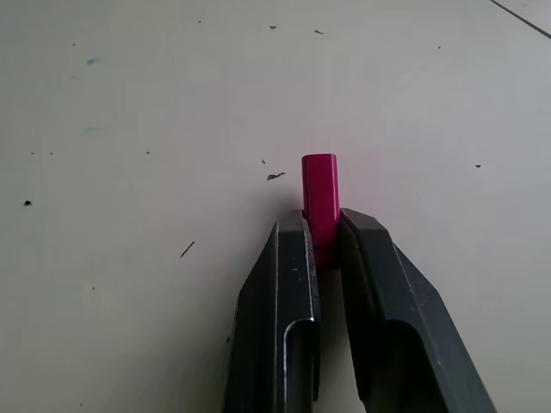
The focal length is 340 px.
How far is the cap near (321, 195) away from pixel (415, 283)? No need to be exact.
=> Estimated: 4 centimeters.
From the camera's point of view, which is nearer: the cap near (321, 195) or pixel (420, 283)?
=> Going with pixel (420, 283).
Which is nearer in depth, pixel (415, 283) or pixel (201, 273)?
=> Pixel (415, 283) is in front.
How far do you reckon pixel (370, 259) is from pixel (528, 16)? No need to be exact.
=> They're about 21 centimeters apart.
What distance is pixel (295, 240) from the camera at? No need to be exact.
=> Around 7 centimeters.
Judging from the image, how far is pixel (295, 240) from pixel (420, 283)? No need to be exact.
=> About 3 centimeters, straight-line.
